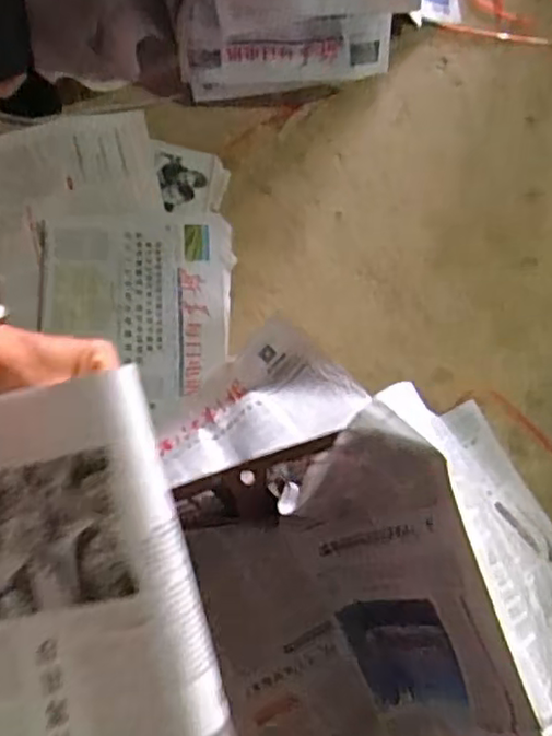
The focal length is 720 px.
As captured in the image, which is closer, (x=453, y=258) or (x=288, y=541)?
(x=288, y=541)

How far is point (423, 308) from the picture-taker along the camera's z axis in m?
1.196

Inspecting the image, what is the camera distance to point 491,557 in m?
0.568

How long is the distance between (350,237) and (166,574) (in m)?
0.912

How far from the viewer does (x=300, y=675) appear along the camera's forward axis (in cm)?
71.8

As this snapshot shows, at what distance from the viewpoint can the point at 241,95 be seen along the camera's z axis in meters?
1.204

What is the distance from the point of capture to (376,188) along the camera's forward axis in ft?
4.024

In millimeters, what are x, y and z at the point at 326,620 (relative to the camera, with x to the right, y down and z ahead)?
(48, 243, 725)

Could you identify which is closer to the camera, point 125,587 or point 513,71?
point 125,587

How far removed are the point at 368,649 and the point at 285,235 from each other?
0.702 meters

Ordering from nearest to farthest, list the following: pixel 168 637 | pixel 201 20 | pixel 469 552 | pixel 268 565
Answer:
1. pixel 168 637
2. pixel 469 552
3. pixel 268 565
4. pixel 201 20

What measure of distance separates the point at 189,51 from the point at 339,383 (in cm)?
70.1

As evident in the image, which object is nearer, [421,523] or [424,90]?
[421,523]

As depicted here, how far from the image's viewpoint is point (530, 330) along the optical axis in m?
1.196

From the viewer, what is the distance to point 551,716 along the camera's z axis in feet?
1.740

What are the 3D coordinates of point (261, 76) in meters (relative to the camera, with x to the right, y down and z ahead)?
(-0.025, -0.495, 1.181)

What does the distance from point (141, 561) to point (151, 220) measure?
79.4 centimetres

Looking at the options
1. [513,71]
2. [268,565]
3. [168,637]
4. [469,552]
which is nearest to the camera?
[168,637]

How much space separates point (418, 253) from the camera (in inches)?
47.83

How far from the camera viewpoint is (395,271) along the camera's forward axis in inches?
47.71

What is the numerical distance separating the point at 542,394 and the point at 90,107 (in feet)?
2.975

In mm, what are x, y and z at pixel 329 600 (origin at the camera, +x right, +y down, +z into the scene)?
(52, 224, 726)

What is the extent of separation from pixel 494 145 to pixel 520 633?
0.953 meters
